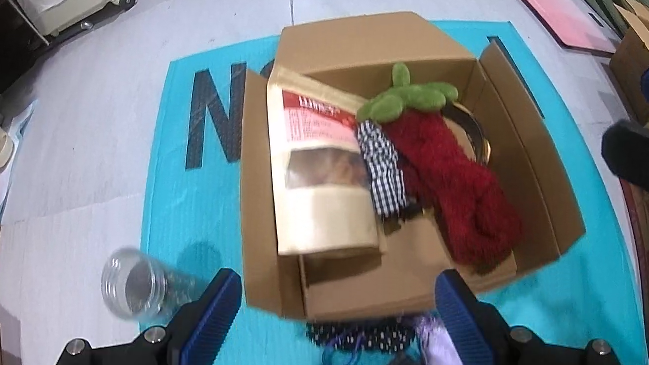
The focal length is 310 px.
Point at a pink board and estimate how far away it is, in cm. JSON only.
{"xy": [563, 14], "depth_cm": 48.6}
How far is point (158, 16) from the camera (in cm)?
58.9
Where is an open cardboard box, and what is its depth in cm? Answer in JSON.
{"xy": [538, 188], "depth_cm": 24.0}
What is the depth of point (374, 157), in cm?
29.0
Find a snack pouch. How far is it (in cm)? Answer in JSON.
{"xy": [319, 173], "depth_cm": 26.3}
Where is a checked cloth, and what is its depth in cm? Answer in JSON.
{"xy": [384, 173], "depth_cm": 28.5}
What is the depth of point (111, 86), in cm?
48.7
